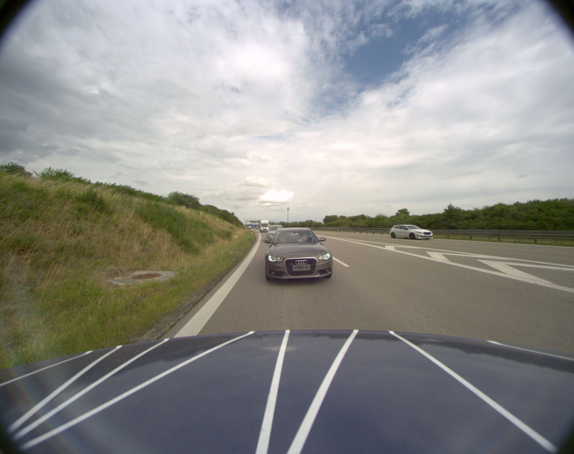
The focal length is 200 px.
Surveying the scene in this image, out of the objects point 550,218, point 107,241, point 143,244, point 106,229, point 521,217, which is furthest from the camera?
point 521,217

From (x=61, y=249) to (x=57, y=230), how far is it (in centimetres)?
174

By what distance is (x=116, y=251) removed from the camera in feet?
27.2

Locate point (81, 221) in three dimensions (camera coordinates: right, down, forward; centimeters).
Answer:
(-904, -34, 881)

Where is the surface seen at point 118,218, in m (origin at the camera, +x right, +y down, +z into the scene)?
(-9.57, -0.58, 11.39)

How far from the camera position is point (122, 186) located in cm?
2708

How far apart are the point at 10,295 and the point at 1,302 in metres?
0.21

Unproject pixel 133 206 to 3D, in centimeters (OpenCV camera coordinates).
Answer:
(-1054, -156, 1376)

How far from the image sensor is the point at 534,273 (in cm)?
614

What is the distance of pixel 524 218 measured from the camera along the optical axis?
1146 inches

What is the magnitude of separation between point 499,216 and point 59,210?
166ft

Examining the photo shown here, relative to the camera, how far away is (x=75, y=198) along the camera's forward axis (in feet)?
32.2

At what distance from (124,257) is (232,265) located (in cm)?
426

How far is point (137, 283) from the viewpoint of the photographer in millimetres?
6314

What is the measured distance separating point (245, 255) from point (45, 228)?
7854mm

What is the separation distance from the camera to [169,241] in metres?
12.9

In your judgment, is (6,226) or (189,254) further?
(189,254)

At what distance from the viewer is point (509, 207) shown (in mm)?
32818

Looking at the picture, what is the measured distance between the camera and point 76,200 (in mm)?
9989

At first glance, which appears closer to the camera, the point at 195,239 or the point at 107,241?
the point at 107,241

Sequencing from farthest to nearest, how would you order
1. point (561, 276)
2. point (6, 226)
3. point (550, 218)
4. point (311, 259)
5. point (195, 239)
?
point (550, 218), point (195, 239), point (6, 226), point (561, 276), point (311, 259)

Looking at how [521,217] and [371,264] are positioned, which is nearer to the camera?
[371,264]

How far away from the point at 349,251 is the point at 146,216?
13.4 meters
